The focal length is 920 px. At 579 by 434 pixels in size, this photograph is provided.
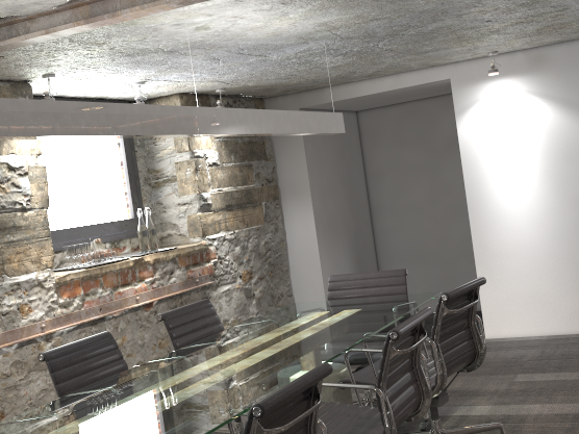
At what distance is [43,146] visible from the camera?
5712 millimetres

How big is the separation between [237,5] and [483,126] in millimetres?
3636

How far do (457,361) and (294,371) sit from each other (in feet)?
3.61

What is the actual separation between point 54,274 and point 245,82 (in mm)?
2144

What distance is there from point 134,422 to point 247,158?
15.0 feet

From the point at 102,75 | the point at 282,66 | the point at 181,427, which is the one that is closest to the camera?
the point at 181,427

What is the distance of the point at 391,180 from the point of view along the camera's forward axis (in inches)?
347

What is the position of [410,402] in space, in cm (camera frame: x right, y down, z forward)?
(46, 70, 351)

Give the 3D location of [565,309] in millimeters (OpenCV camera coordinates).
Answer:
(2057, 689, 6909)

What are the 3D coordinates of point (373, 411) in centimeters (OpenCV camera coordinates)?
(33, 78, 369)

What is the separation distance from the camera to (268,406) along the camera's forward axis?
237 cm

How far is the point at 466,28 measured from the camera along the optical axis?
17.7ft

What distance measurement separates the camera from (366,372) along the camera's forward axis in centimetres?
432

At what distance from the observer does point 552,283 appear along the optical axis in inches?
273

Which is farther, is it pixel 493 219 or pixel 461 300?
pixel 493 219

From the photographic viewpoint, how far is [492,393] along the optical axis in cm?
547

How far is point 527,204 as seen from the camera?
22.8 ft

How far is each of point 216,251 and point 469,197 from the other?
2009mm

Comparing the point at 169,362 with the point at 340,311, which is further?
the point at 340,311

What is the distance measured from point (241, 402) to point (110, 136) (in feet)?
3.28

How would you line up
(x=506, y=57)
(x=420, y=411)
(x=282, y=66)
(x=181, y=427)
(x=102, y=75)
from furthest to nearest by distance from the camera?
(x=506, y=57), (x=282, y=66), (x=102, y=75), (x=420, y=411), (x=181, y=427)

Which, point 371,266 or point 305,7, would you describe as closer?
point 305,7

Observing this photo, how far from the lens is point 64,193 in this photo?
5.85 metres
